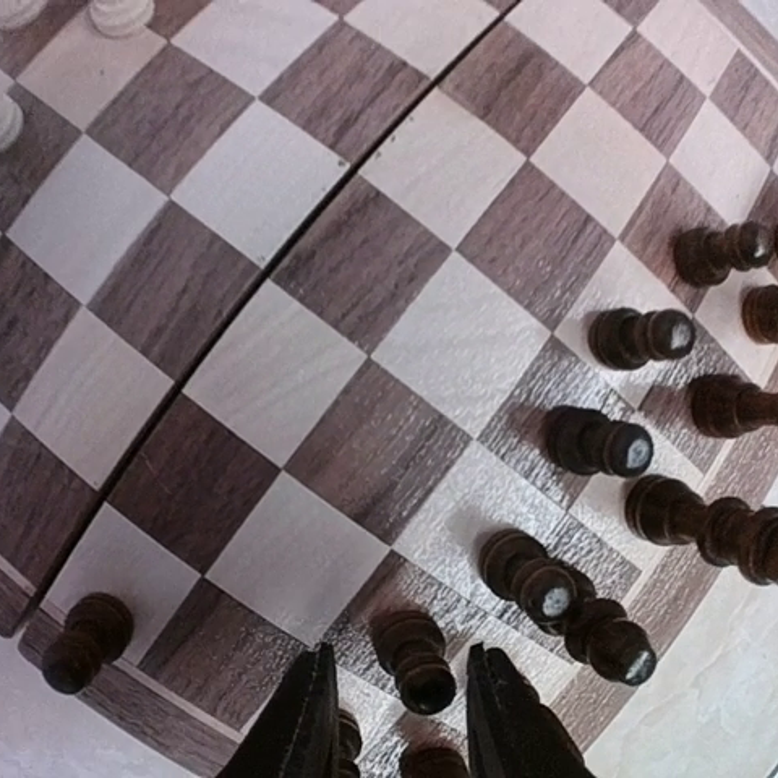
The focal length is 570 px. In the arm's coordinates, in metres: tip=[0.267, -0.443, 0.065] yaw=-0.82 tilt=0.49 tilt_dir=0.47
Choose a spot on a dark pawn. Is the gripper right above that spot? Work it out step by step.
Dark pawn: at (414, 662)
Going straight down, the gripper lands at: (382, 618)
Offset right in the picture ≈ 0.004 m
Offset up in the picture ≈ -0.004 m
Picture right, in the arm's axes = (cos(yaw), sin(yaw)) = (cos(-0.82), sin(-0.82)) = (0.682, -0.731)
Picture up, in the arm's axes = (-sin(yaw), cos(yaw)) = (0.731, 0.682)
Move = offset right · picture right + offset up · picture up = 0.004 · (0.682, -0.731) + (-0.004) · (0.731, 0.682) = (0.000, -0.006) m
Goal = tip + move = (0.267, -0.443) + (0.000, -0.006) = (0.267, -0.449) m
Length of the move = √(0.000² + (-0.006)²) = 0.006 m
Lined up (within 0.02 m)? 0.006 < 0.02, so yes
